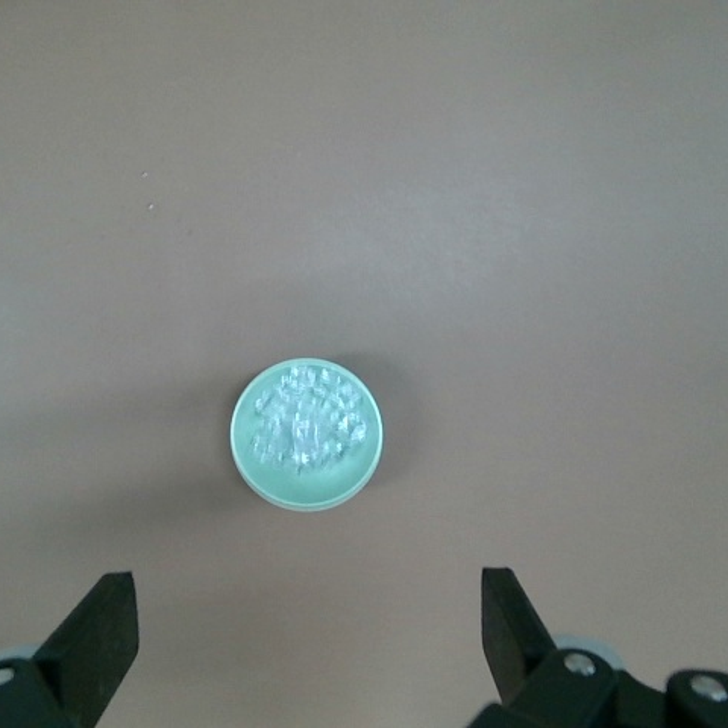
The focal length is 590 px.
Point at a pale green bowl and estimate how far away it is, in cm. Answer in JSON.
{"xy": [322, 489], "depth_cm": 54.4}
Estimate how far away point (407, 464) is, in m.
0.578
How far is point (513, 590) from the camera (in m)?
0.132
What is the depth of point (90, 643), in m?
0.121
